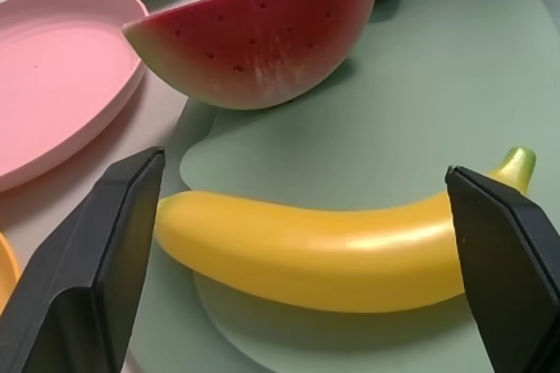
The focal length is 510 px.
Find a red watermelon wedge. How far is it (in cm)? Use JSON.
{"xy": [245, 49], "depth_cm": 24.1}
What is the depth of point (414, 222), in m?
0.182
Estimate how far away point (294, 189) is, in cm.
24.0
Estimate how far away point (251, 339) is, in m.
0.197
